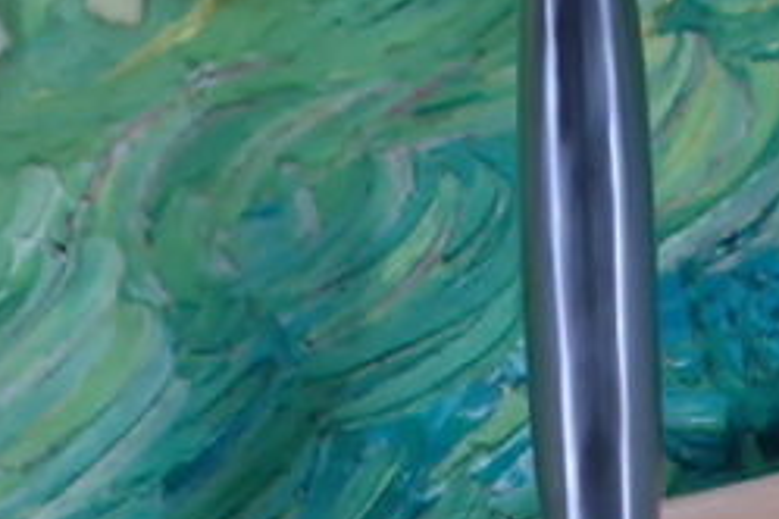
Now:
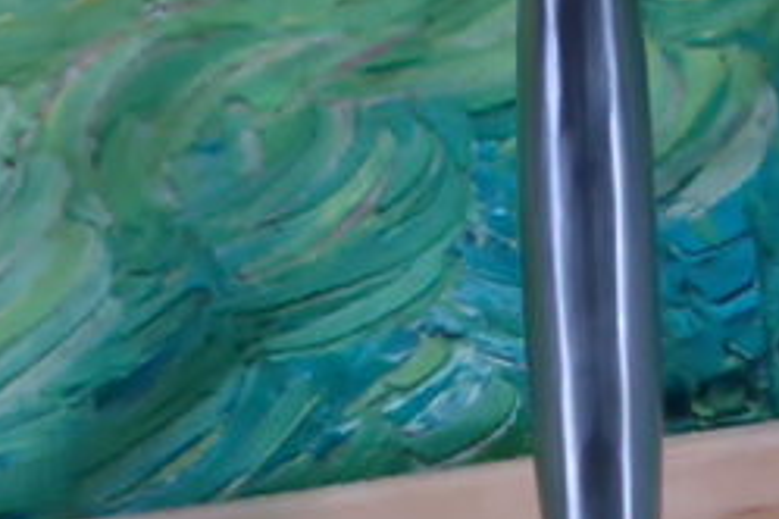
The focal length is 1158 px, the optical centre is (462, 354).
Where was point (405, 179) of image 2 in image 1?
[470, 224]
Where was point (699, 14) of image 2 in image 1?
[762, 25]
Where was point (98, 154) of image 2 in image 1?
[152, 231]
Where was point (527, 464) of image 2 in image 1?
hidden
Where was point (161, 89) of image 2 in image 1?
[208, 156]
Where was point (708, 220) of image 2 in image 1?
out of view
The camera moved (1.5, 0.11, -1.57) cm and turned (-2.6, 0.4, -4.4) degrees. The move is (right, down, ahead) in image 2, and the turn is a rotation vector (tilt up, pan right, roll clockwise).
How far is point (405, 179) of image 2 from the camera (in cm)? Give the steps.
Match in image 1: (470, 224)
Lens distortion: small
Corrected for the turn = (470, 224) rotated by (2.6, -0.4, 4.4) degrees = (474, 171)
Disparity in x = 474 - 405 = 69 px
Pixels from centre = 474 - 462 = 12 px
Depth = (focal length · move right - pixels from centre · move ahead) / disparity = (1158 · 1.5 - 12 · (-1.57)) / 69 = (1737 - (-18.84)) / 69 = 1755.84 / 69 = 25.4 cm
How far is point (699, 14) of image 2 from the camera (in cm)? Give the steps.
Match in image 1: (762, 25)
Lens distortion: small
Corrected for the turn = (762, 25) rotated by (2.6, -0.4, 4.4) degrees = (784, -8)
Disparity in x = 784 - 699 = 85 px
Pixels from centre = 784 - 462 = 322 px
Depth = (focal length · move right - pixels from centre · move ahead) / disparity = (1158 · 1.5 - 322 · (-1.57)) / 85 = (1737 - (-505.54)) / 85 = 2242.54 / 85 = 26.4 cm
